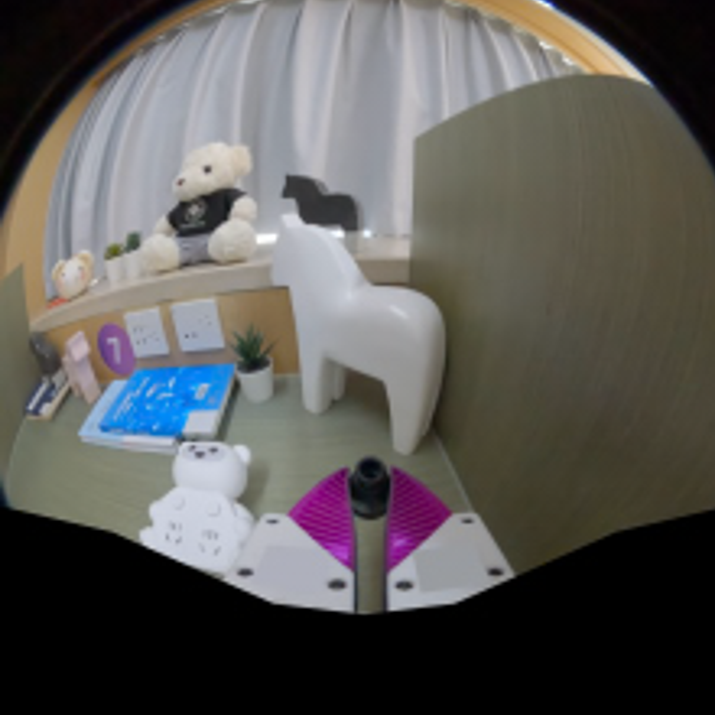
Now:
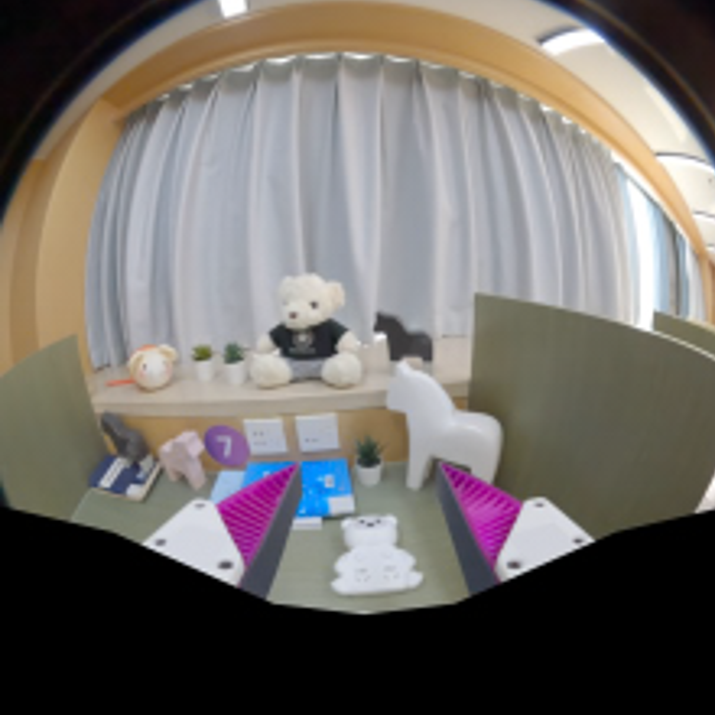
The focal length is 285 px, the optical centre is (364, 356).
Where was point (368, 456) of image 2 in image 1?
[250, 356]
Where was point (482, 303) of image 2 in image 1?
[423, 144]
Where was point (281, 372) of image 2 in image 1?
[166, 252]
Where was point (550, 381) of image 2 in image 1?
[525, 210]
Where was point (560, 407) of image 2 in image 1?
[550, 256]
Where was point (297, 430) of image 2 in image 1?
[174, 322]
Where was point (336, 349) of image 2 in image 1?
[227, 217]
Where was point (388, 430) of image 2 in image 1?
[283, 321]
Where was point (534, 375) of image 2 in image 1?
[494, 209]
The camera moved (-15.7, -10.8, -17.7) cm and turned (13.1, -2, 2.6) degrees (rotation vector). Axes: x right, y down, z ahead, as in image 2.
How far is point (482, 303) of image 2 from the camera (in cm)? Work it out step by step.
In image 1: (423, 144)
Lens distortion: too large to triangulate
Estimated depth ≈ 52.9 cm
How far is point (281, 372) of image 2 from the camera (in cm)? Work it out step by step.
In image 1: (166, 252)
Lens distortion: too large to triangulate
Estimated depth ≈ 60.1 cm
